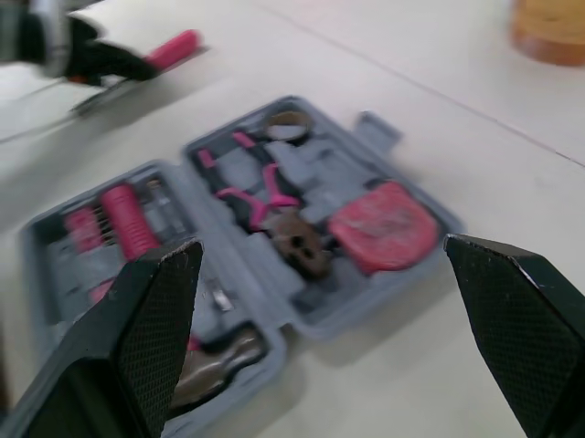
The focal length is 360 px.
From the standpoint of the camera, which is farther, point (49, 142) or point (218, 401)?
point (49, 142)

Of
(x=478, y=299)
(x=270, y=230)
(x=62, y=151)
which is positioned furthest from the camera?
(x=62, y=151)

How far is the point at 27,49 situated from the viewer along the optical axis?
31.3 cm

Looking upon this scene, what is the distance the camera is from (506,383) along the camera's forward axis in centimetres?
7.5

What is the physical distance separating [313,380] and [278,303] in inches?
1.70

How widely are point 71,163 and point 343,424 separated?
1.032 ft

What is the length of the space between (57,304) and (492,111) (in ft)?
1.157

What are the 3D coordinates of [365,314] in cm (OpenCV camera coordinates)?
(3.6, 5.0, 18.9)

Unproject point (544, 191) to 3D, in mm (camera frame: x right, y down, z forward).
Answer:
(164, -19, 236)

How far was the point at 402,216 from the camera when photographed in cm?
21.5

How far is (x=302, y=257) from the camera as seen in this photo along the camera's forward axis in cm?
21.4

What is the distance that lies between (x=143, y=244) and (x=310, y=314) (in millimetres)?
121

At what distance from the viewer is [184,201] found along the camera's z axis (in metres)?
0.254

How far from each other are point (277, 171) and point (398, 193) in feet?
0.293

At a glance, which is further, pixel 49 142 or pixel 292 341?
pixel 49 142

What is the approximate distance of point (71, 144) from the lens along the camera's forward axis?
34.4 cm

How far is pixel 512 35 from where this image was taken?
36.2cm

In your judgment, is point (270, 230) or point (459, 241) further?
point (270, 230)

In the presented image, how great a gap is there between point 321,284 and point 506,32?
1.138 ft

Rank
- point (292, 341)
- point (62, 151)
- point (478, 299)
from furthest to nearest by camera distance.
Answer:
1. point (62, 151)
2. point (292, 341)
3. point (478, 299)

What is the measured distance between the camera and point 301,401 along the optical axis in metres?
0.175

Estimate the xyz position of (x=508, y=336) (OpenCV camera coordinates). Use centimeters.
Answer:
(4.4, 2.4, 7.3)

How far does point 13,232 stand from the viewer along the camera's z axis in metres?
0.279
